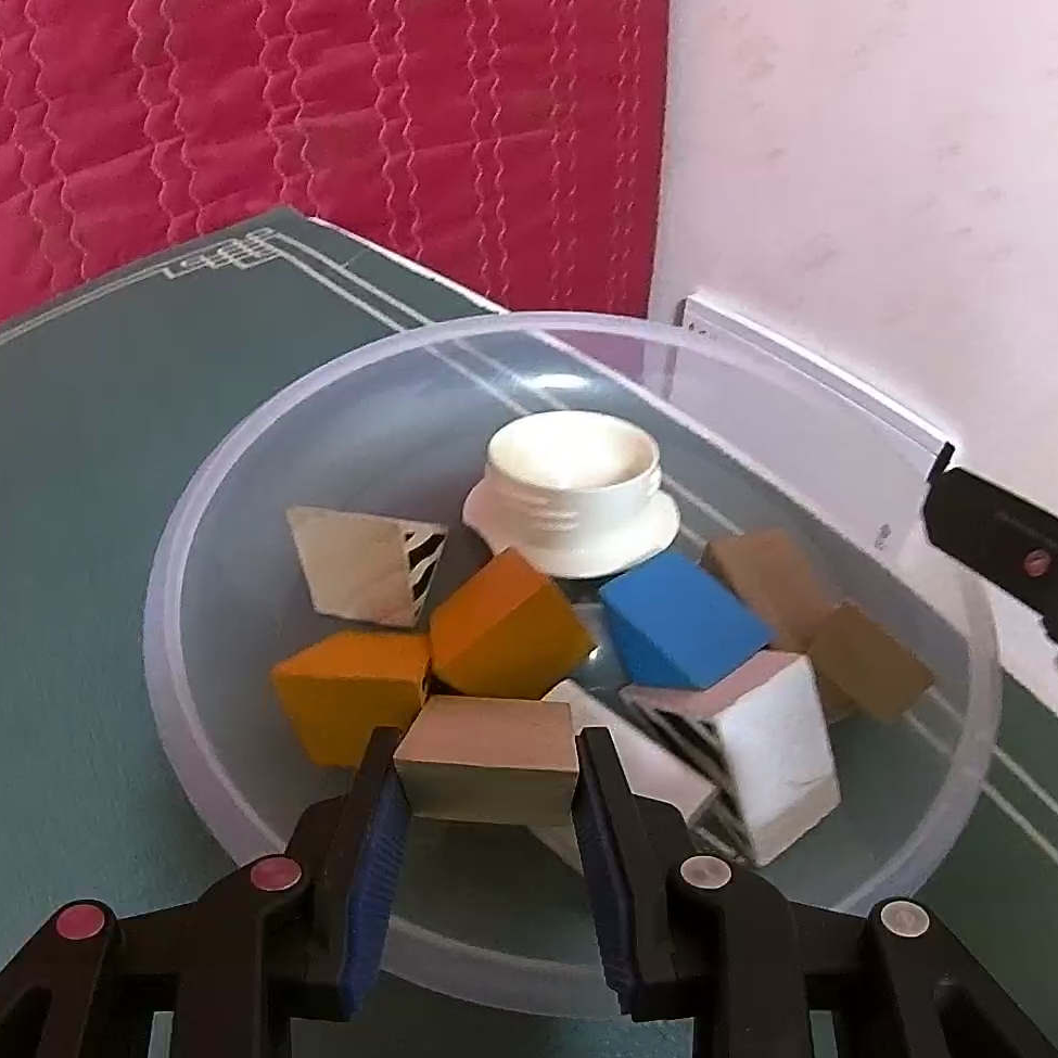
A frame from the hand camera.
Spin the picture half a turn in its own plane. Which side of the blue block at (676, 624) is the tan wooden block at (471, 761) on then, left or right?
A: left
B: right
B: right
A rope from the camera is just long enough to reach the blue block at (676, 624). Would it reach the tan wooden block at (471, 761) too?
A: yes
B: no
A: yes
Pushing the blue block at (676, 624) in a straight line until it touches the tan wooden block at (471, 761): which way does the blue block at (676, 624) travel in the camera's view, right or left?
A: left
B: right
A: left
